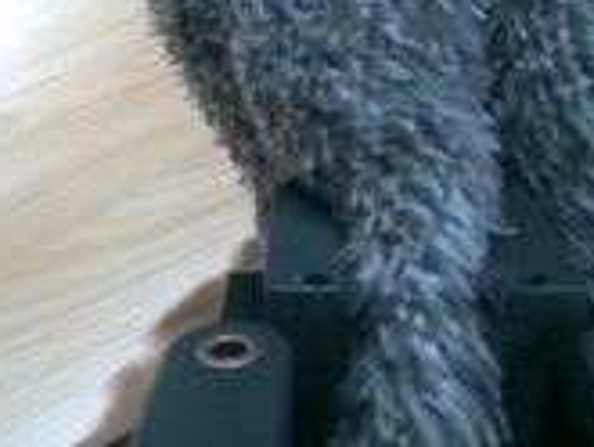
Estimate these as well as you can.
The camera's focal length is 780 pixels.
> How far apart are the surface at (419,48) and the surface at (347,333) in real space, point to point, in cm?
Estimated: 3.8 centimetres.
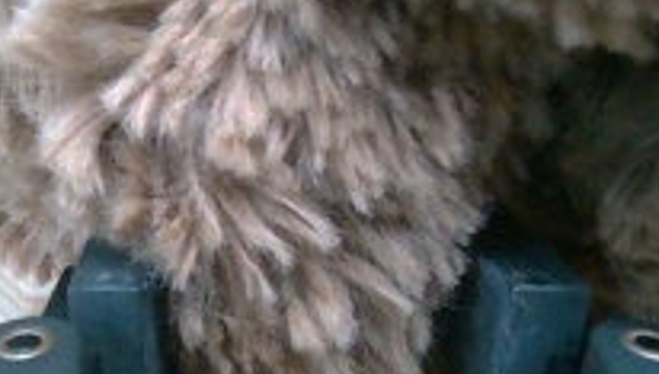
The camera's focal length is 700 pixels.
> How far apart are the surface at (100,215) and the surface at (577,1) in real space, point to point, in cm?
Estimated: 5.2 centimetres.
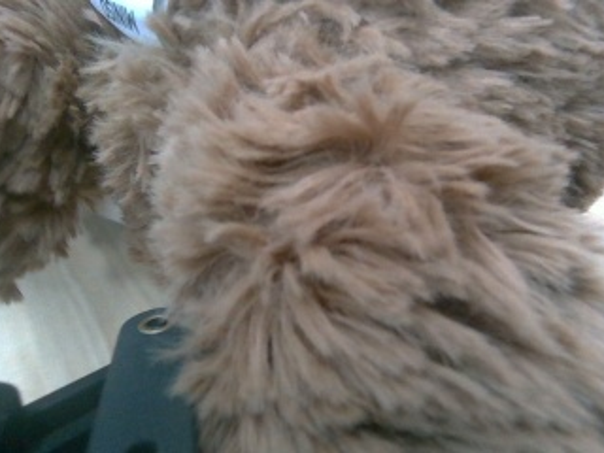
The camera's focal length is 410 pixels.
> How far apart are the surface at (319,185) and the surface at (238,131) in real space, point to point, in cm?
Estimated: 1.7 centimetres.
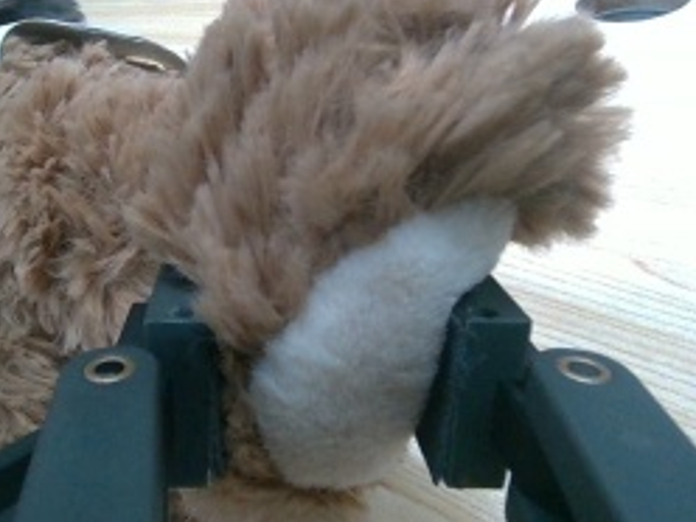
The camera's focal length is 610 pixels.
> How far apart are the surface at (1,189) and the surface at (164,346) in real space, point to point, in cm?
Estimated: 5.7 centimetres.
